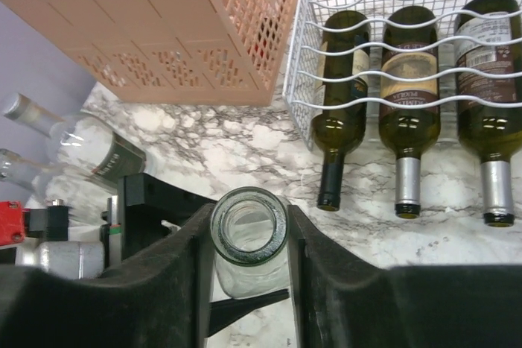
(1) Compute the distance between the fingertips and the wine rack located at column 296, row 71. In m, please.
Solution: 0.290
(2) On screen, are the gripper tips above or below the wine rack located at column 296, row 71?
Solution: below
